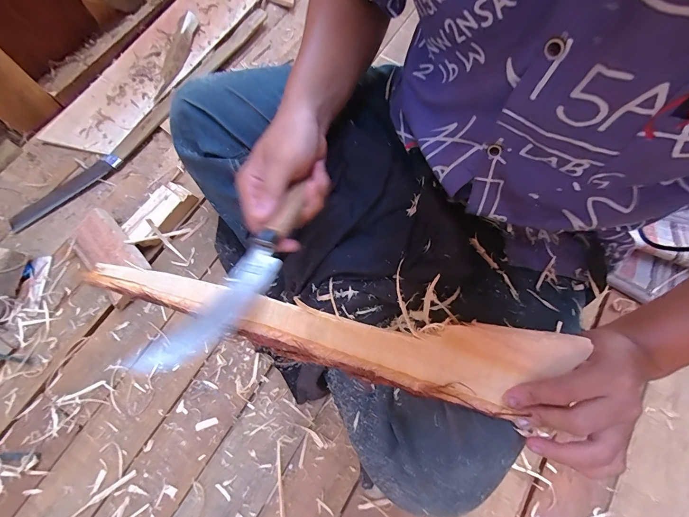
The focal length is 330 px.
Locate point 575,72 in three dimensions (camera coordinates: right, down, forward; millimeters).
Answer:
(142, -114, 204)

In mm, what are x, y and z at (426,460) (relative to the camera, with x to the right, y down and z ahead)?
(60, 148, 243)

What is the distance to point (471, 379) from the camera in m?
0.260

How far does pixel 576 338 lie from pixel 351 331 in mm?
185

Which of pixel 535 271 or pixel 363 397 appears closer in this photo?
pixel 363 397

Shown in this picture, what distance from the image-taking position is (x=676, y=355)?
272 mm

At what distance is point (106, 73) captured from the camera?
0.646 meters

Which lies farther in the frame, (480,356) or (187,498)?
(187,498)

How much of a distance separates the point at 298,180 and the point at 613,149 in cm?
22.8

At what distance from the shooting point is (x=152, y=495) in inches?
17.33

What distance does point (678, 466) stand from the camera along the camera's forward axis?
1.428 ft

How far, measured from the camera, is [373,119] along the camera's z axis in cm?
40.4

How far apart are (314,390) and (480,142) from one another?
320 mm

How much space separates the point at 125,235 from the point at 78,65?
389mm

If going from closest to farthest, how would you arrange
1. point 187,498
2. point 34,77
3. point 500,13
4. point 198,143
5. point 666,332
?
point 500,13, point 666,332, point 198,143, point 187,498, point 34,77

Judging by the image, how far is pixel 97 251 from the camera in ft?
1.706

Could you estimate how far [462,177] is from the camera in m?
0.310

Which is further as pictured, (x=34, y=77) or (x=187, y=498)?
(x=34, y=77)

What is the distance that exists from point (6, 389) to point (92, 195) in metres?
0.318

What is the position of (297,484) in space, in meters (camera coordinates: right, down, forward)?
(-0.063, 0.302, 0.443)

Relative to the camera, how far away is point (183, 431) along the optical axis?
46.5cm

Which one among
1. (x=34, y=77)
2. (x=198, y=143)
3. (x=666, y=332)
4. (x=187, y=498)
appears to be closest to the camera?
(x=666, y=332)

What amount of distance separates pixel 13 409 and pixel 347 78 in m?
0.636
